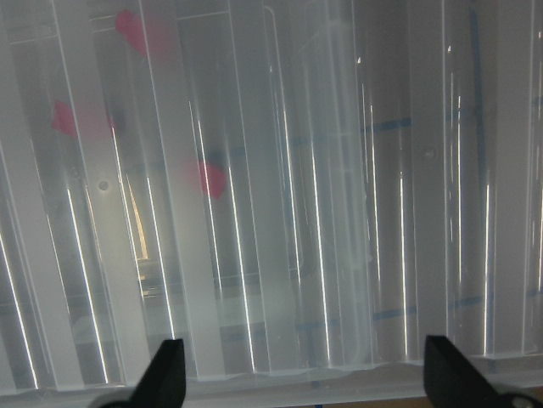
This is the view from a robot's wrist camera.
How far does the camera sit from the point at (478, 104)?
roughly 284 millimeters
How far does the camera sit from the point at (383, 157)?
roughly 293 millimeters
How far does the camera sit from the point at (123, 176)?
roughly 298 millimeters
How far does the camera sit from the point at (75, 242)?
roughly 310 millimeters
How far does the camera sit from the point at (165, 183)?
roughly 299 millimeters
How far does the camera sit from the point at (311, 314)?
roughly 322 millimeters
